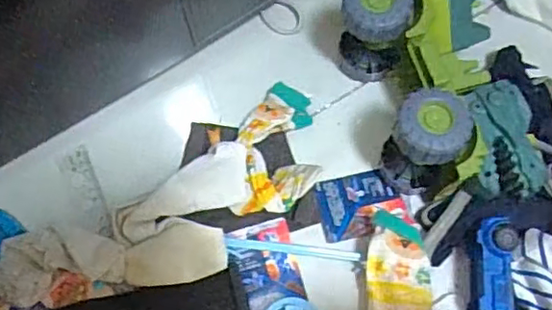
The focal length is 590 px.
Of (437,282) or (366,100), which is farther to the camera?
(366,100)

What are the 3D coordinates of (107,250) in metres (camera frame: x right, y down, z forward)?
(-0.144, 0.082, 0.503)

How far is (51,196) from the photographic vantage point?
21.87 inches

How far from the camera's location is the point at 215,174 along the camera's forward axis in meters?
0.514

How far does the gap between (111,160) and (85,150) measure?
3.0 cm

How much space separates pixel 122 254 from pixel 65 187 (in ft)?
0.335

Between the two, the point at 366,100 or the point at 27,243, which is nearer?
the point at 27,243

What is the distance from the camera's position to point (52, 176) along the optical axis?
0.563 metres

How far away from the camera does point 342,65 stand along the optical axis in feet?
1.941

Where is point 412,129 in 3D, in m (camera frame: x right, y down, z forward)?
(0.106, -0.020, 0.458)

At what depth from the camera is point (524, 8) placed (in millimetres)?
604

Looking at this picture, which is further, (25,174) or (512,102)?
(25,174)

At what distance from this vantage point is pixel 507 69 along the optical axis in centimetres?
56.2

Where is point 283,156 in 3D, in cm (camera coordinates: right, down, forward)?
(0.7, 0.1, 55.6)

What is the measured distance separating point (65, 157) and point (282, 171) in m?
0.212

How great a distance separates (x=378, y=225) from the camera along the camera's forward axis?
0.511 meters

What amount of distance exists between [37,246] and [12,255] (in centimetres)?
3.3

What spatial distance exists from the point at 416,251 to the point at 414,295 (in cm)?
3.6

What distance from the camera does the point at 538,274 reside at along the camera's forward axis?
0.487 meters

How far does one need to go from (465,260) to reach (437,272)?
27mm

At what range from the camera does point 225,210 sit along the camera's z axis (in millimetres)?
540
